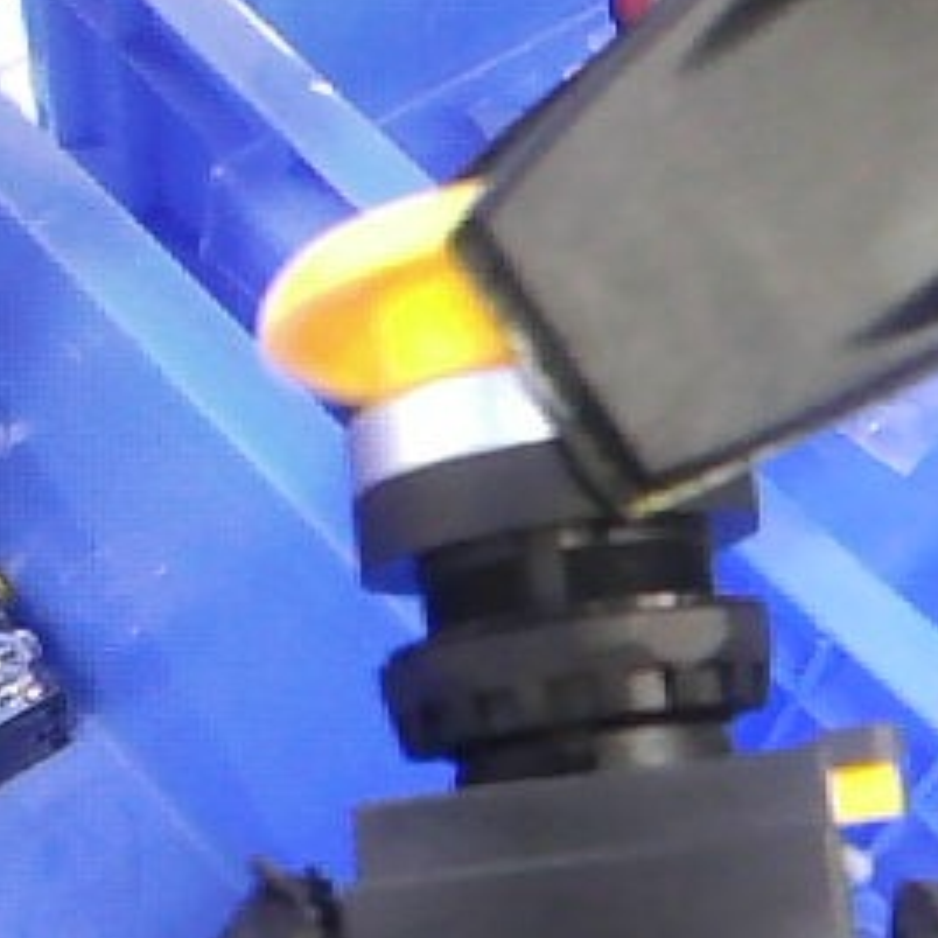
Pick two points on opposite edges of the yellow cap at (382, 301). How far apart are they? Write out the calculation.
True size ≈ 1.3 cm
Edges: (356, 217), (410, 391)
Size in pixels = √((410 - 356)² + (391 - 217)²) = 182 px
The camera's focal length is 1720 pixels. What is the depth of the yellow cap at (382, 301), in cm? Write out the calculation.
Distance from the camera = focal length · true size / size in pixels = 1720 · 1.3 / 182 = 12.3 cm
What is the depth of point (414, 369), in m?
0.12
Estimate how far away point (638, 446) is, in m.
0.11
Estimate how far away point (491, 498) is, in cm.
11.4
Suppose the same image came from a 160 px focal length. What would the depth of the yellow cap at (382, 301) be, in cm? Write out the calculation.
Distance from the camera = focal length · true size / size in pixels = 160 · 1.3 / 182 = 1.1 cm
